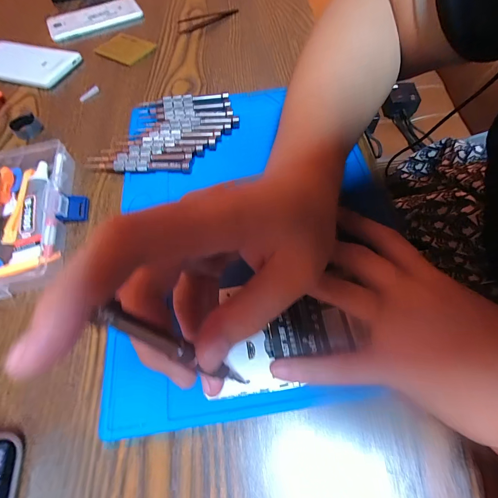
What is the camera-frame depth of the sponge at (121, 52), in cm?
39.3
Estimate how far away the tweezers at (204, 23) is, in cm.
41.9
